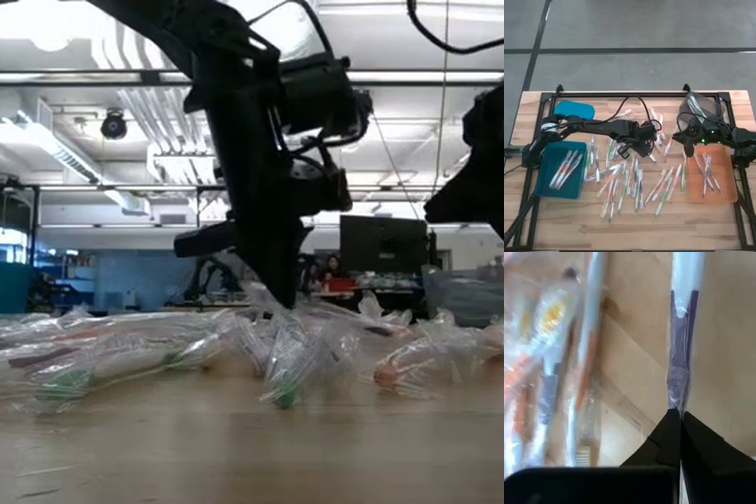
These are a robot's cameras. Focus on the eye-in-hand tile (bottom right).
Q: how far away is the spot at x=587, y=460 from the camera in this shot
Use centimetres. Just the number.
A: 18.5
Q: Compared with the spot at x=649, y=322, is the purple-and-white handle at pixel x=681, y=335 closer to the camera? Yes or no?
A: yes
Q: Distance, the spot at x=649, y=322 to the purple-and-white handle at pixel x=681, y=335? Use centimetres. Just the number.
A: 2.9
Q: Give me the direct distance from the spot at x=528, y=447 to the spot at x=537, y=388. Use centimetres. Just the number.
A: 6.5
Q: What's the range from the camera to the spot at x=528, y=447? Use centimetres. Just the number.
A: 21.3
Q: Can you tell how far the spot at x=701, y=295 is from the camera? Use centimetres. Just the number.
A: 11.0
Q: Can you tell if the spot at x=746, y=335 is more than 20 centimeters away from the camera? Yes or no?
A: no
